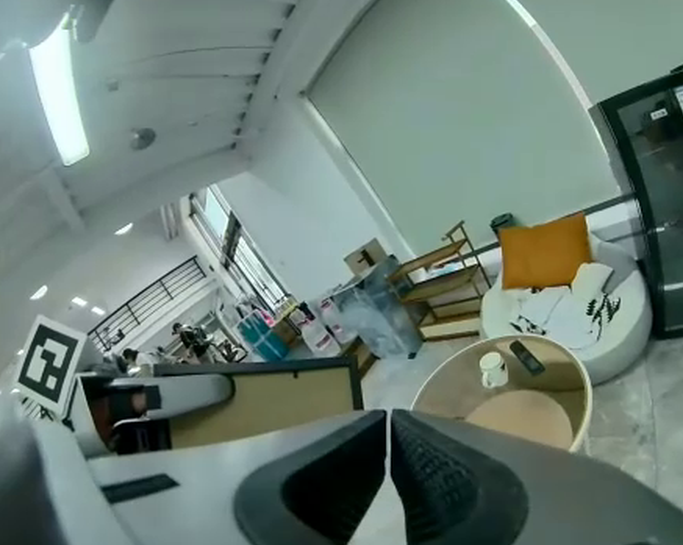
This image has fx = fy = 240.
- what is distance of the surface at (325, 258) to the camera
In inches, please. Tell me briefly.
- From the lens, the surface at (325, 258) is about 110.4 in away.
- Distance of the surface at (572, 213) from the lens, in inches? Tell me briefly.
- The estimated depth of the surface at (572, 213) from the camera is 42.2 in.
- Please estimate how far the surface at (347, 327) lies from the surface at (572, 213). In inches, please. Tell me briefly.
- The surface at (347, 327) and the surface at (572, 213) are 91.7 in apart.
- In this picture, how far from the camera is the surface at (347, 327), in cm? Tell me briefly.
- The surface at (347, 327) has a depth from the camera of 260.3 cm.
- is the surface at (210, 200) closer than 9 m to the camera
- Yes
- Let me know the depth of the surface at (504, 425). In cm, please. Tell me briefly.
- In camera coordinates, the surface at (504, 425) has a depth of 63.8 cm.
